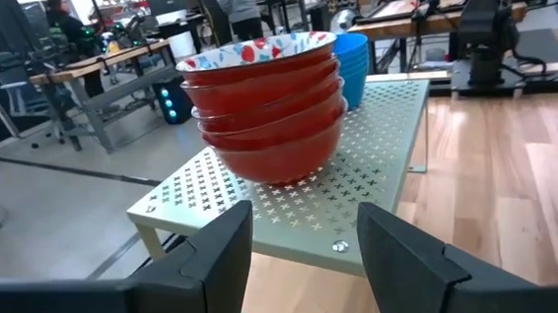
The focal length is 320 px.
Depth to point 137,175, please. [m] 2.64
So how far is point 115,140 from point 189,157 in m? 1.27
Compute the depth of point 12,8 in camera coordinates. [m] 3.16
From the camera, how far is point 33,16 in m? 3.36
